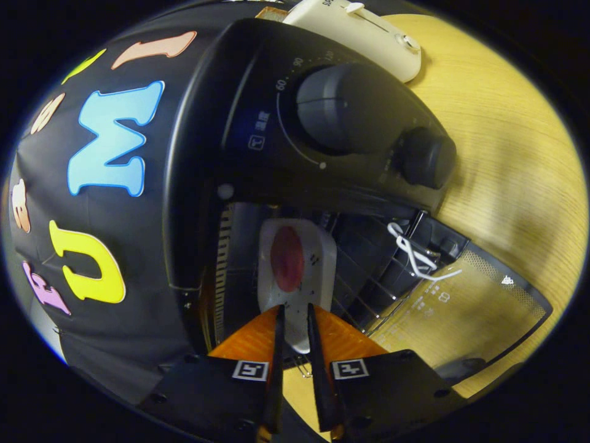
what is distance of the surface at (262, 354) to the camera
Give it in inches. ~2.9 inches
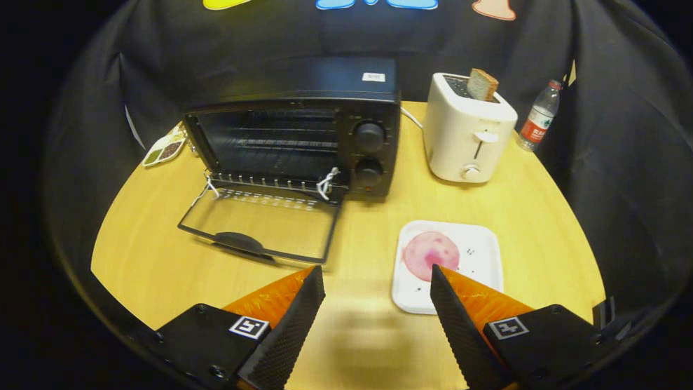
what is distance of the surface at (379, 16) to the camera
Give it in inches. ~16.4 inches
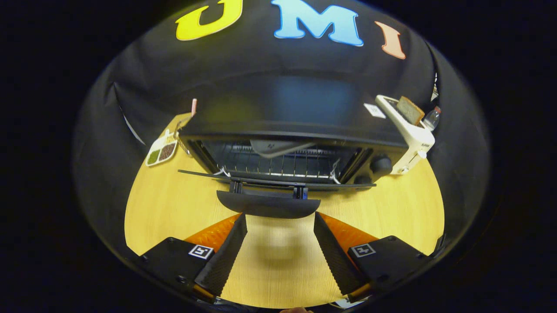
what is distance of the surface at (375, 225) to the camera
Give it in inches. ~8.6 inches
